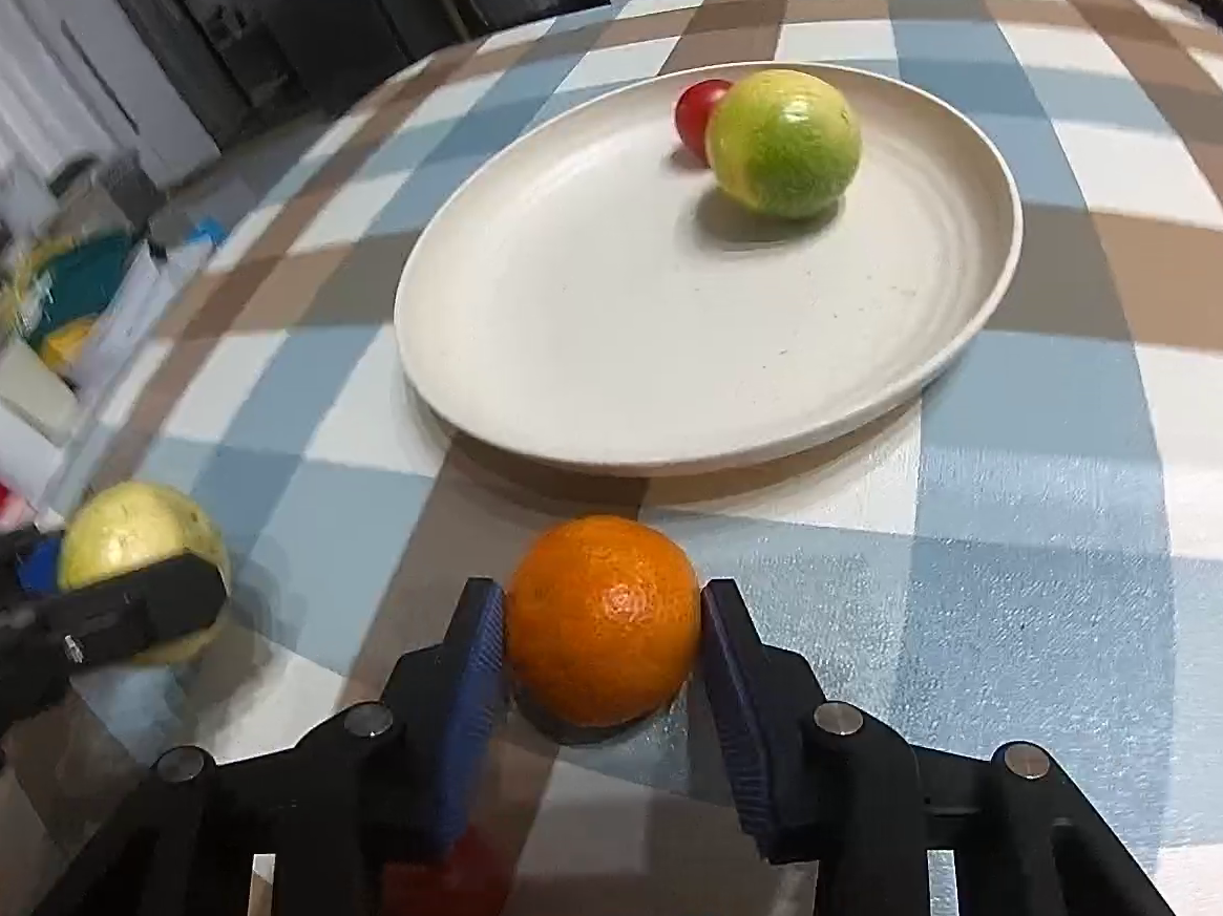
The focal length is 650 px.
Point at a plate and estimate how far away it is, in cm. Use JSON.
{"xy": [589, 310], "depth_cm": 20.3}
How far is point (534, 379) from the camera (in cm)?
19.2
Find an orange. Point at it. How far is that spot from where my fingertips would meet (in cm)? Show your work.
Where the fingertips would meet: pixel (604, 620), depth ≈ 12.9 cm
Orange: pixel (601, 608), depth ≈ 10.8 cm
Ahead = object depth − fingertip depth = 10.8 − 12.9 = -2.1 cm
Right of the fingertips ≈ -0.1 cm
Down from the fingertips ≈ -0.8 cm
Straight-line distance = √(ahead² + right² + down²) = √((-2.1)² + (-0.1)² + (-0.8)²) = 2.2 cm
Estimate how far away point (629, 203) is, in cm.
23.0
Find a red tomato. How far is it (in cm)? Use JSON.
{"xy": [700, 91], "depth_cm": 21.2}
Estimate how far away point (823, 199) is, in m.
0.172
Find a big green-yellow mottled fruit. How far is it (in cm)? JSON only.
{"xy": [781, 134], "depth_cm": 16.0}
